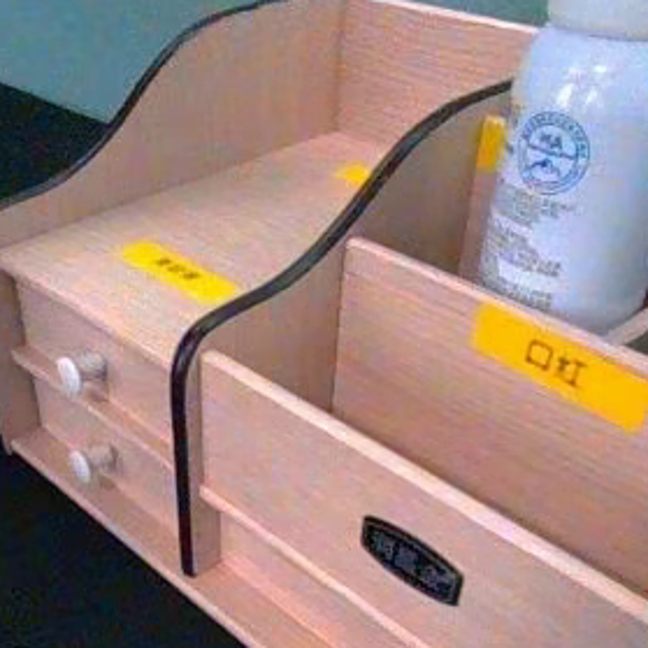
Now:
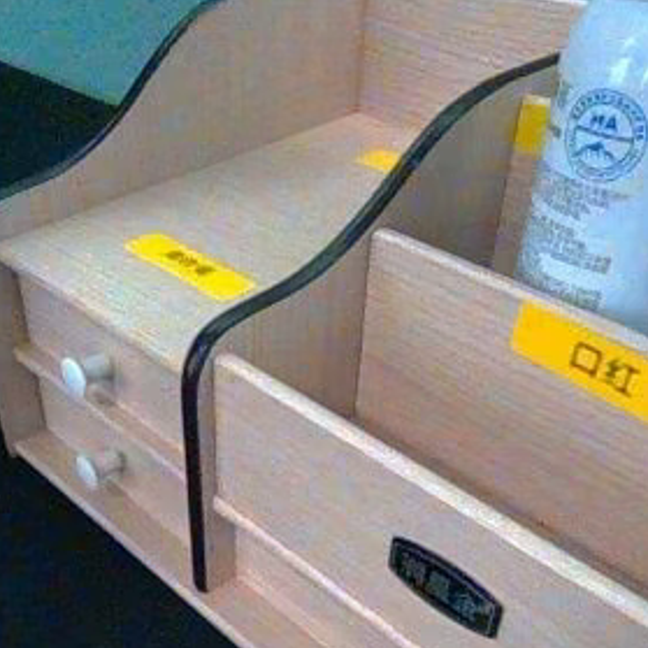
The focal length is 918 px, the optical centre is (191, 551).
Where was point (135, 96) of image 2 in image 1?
[127, 113]
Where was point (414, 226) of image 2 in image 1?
[385, 235]
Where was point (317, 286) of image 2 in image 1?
[295, 290]
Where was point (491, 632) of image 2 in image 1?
[453, 601]
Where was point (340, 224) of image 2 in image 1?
[316, 233]
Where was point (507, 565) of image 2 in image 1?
[467, 538]
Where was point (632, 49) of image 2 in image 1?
[575, 76]
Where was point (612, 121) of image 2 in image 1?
[557, 140]
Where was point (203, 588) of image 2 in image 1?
[190, 573]
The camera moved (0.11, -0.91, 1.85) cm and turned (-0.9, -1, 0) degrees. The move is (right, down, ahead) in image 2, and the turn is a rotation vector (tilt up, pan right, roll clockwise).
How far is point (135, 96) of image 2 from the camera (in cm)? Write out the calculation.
In image 1: (127, 113)
Lens distortion: small
With the camera's turn undone = (127, 113) rotated by (0.9, 1, 0) degrees = (143, 96)
Shift in x = 143 - 135 = 8 px, too small to triangulate
Depth: about 30.2 cm
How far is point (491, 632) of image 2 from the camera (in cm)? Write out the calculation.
In image 1: (453, 601)
Lens distortion: small
With the camera's turn undone = (453, 601) rotated by (0.9, 1, 0) degrees = (470, 587)
Shift in y = 587 - 632 = -45 px
Pixels from centre = 587 - 551 = 36 px
Depth = (focal length * move down - pixels from centre * move ahead) / shift = (918 * (-0.91) - 36 * 1.85) / (-45) = (-835.38 - 66.6) / (-45) = -901.98 / (-45) = 20.0 cm
